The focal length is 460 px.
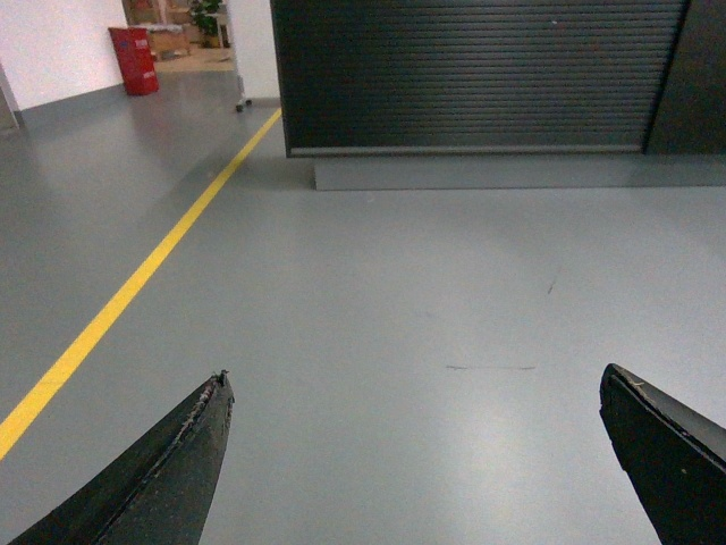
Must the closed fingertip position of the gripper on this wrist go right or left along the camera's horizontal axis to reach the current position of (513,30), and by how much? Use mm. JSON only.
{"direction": "right", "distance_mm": 450}

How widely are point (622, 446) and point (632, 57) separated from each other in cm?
184.0

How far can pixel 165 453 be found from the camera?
0.245 feet

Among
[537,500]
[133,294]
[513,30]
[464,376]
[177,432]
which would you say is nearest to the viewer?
[177,432]

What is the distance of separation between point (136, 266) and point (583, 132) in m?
1.572

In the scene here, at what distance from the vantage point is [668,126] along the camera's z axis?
163.1 cm

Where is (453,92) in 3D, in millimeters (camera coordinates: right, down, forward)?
(277, -659, 1585)

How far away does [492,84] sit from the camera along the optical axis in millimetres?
1573

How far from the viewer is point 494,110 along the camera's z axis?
1617mm

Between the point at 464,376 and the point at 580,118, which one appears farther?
the point at 580,118

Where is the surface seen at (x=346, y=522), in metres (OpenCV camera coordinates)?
(-0.040, 0.354, 0.663)

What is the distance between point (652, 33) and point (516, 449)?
4.887 feet

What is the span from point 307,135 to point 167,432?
168.8 cm

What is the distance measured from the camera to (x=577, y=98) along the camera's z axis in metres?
1.598

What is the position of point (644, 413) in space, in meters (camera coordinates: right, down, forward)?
(0.051, 0.025, 0.084)

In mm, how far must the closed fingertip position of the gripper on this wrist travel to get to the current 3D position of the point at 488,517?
677

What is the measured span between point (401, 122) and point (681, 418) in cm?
166.8

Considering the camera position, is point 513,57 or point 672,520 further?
point 513,57

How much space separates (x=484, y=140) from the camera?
1.669 metres

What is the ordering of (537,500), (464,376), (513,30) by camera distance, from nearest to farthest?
1. (537,500)
2. (464,376)
3. (513,30)

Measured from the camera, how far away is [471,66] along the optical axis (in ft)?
5.062

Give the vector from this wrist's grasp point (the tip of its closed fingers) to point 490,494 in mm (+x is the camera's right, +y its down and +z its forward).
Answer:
(172, 307, 600)

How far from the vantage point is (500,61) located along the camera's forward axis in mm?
1538

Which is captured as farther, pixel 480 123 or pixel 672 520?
pixel 480 123

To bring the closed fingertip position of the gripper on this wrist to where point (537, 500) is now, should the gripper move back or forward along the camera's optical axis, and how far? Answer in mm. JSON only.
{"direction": "forward", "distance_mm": 591}

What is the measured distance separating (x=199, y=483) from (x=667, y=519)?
0.086 m

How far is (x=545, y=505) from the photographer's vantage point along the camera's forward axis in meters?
0.682
